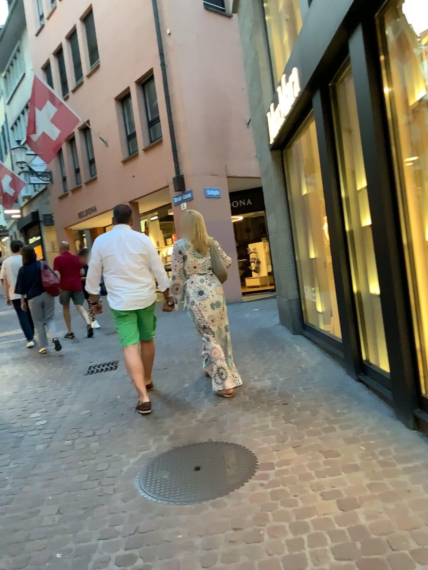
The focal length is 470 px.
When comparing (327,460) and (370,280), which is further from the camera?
(370,280)

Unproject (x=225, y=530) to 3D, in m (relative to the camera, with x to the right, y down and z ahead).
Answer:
(0.06, 1.16, 2.17)

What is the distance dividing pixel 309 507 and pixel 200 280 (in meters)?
2.28

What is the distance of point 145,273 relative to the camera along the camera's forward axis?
3.98m

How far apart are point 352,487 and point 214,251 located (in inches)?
94.1

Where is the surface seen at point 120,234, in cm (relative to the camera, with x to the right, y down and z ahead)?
(-79, -38, 401)

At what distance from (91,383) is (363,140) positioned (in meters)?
3.58

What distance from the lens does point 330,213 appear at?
3.97 m

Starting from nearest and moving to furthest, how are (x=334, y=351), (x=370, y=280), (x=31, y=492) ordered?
1. (x=31, y=492)
2. (x=370, y=280)
3. (x=334, y=351)

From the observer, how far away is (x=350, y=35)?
2.96 meters

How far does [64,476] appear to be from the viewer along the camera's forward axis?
293 cm

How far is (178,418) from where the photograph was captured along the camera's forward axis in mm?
3668

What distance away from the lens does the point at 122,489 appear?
267 centimetres

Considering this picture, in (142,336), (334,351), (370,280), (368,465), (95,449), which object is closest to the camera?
(368,465)

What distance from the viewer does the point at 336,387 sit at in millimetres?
3826

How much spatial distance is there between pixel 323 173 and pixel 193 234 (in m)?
1.23

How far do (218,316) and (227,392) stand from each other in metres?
0.66

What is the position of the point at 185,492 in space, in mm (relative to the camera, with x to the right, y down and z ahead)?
(-152, 1163, 2557)

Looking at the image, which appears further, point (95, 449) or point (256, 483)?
point (95, 449)

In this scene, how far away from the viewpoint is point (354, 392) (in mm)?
3662

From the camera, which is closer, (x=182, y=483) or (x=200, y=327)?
(x=182, y=483)

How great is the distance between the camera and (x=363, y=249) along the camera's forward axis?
3850 millimetres

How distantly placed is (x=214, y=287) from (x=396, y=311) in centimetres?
169
